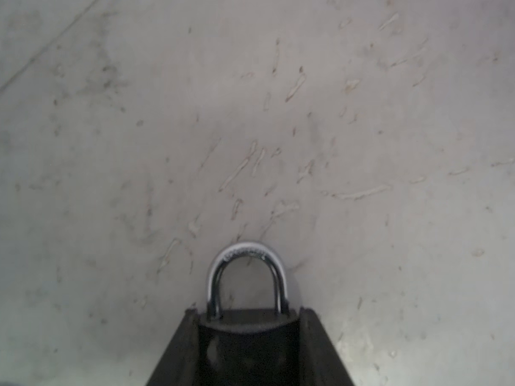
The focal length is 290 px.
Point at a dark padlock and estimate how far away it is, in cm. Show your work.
Pixel: (248, 339)
Opposite edges: (199, 333), (299, 331)
Size in pixels = √((299 − 199)² + (333 − 331)²) = 100 px
Physical size ≈ 2.9 cm
Depth = focal length × physical size / size in pixels = 290 × 2.9 / 100 = 8.4 cm
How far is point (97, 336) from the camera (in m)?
0.10
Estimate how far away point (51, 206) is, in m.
0.10
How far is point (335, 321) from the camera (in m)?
0.10
